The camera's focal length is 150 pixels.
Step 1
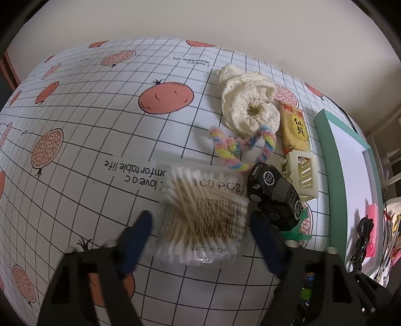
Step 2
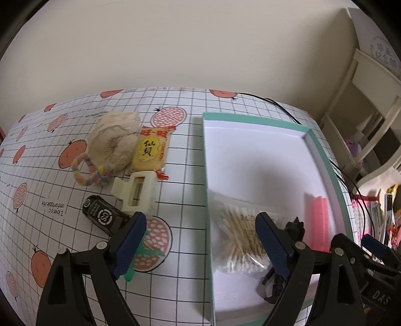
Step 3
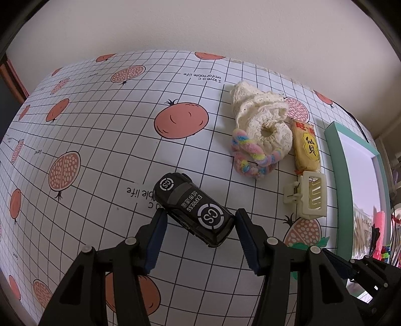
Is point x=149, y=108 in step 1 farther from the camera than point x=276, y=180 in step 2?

nope

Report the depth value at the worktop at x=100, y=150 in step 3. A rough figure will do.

~17 cm

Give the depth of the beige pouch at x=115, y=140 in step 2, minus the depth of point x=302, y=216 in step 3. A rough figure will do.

7 cm

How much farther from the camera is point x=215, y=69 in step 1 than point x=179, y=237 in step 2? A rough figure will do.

5 cm

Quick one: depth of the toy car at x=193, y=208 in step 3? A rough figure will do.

~10 cm

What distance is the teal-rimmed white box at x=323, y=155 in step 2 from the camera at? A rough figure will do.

~22 cm

